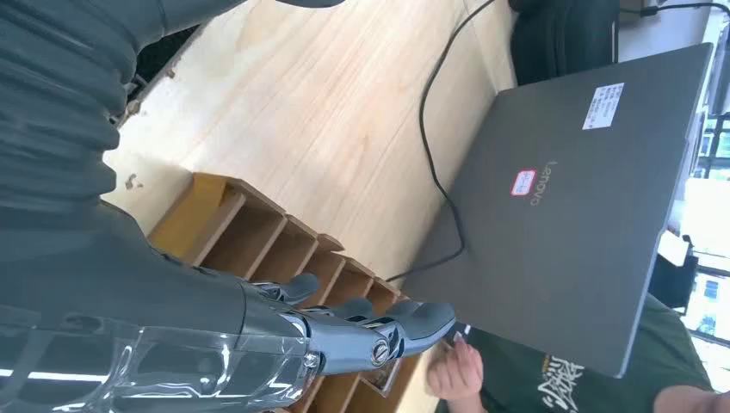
Prompt: How far does the camera sit from pixel (460, 382) in cm?
Response: 57.7 centimeters.

